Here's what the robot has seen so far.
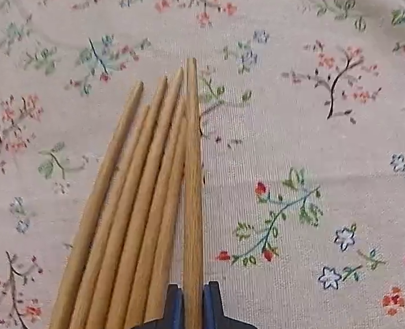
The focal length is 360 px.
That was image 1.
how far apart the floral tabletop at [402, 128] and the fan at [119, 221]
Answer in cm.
Around 14.6 centimetres
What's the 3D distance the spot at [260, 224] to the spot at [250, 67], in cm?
Around 8.9 centimetres
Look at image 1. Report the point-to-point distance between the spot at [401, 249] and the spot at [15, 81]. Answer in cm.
Around 25.9 centimetres
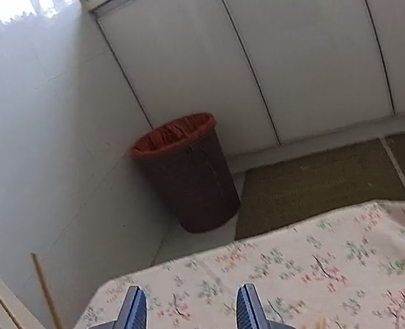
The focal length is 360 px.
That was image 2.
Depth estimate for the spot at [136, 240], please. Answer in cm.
Around 98.6 centimetres
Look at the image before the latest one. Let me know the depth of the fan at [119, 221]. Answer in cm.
Around 15.9 centimetres
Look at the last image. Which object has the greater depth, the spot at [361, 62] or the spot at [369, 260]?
The spot at [361, 62]
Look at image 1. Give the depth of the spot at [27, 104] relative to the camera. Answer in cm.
Around 21.6 centimetres
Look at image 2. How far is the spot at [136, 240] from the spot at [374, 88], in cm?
Around 85.9 centimetres
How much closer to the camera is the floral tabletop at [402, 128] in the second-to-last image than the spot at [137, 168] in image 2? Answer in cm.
93.8 centimetres
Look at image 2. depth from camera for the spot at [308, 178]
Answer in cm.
Around 108.4 centimetres
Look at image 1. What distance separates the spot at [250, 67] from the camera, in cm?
Around 19.2 centimetres
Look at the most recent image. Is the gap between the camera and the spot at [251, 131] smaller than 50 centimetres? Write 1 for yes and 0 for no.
0
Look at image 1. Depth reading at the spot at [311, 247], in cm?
Around 14.2 centimetres
